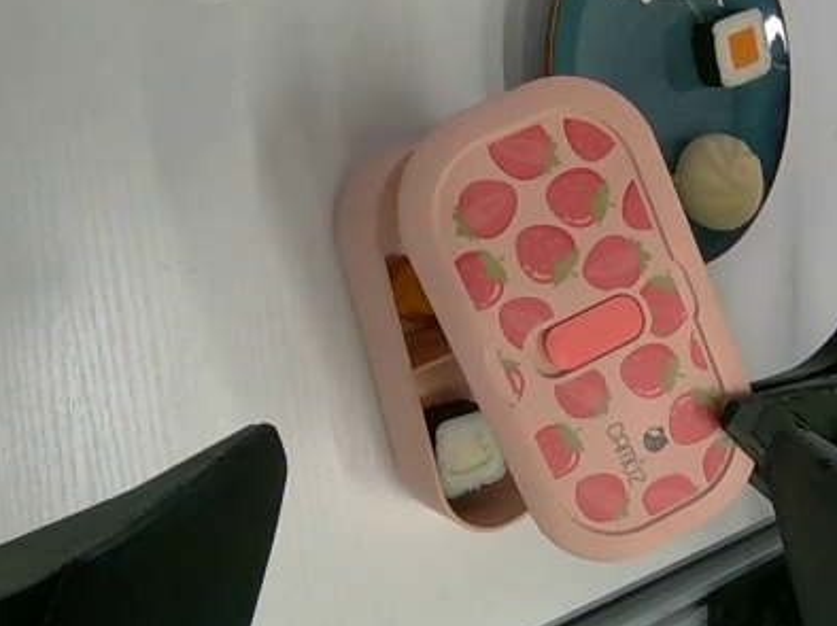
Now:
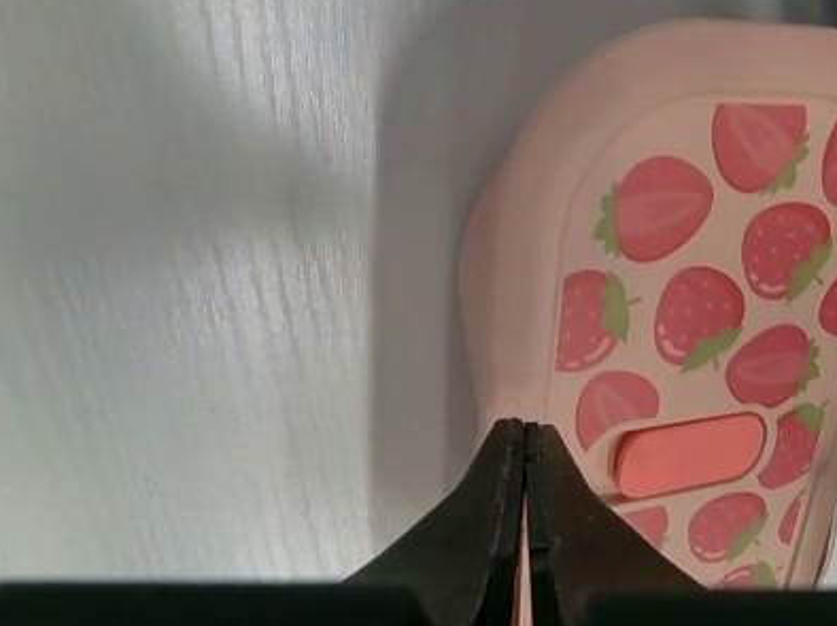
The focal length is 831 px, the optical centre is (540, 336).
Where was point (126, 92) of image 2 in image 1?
[223, 152]
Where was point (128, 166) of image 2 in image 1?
[220, 186]
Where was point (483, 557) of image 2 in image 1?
on the gripper
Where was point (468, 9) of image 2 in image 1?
[367, 127]
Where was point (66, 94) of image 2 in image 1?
[199, 151]
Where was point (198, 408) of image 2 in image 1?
[241, 319]
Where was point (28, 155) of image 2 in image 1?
[180, 177]
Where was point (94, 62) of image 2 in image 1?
[211, 139]
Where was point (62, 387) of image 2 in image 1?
[180, 297]
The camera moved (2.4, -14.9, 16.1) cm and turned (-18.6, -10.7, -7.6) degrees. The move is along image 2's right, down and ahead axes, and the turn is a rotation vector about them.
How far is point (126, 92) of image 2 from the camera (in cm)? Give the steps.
Same point in image 1: (223, 152)
Lens distortion: small
Corrected for the turn = (223, 152) rotated by (18.6, 10.7, 7.6) degrees = (408, -182)
Disparity in x = 408 − 126 = 282 px
Pixels from centre = 408 − 540 = -132 px
Depth = (focal length × move right − pixels from centre × move ahead) / disparity = (831 × 2.4 − (-132) × 16.1) / 282 = (1994.4 − (-2125.2)) / 282 = 4119.6 / 282 = 14.6 cm
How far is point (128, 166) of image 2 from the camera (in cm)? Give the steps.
Same point in image 1: (220, 186)
Lens distortion: small
Corrected for the turn = (220, 186) rotated by (18.6, 10.7, 7.6) degrees = (403, -140)
Disparity in y = -140 − 166 = -306 px
Pixels from centre = -140 − 336 = -476 px
Depth = (focal length × move down − pixels from centre × move ahead) / disparity = (831 × (-14.9) − (-476) × 16.1) / (-306) = (-12381.9 − (-7663.6)) / (-306) = -4718.3 / (-306) = 15.4 cm
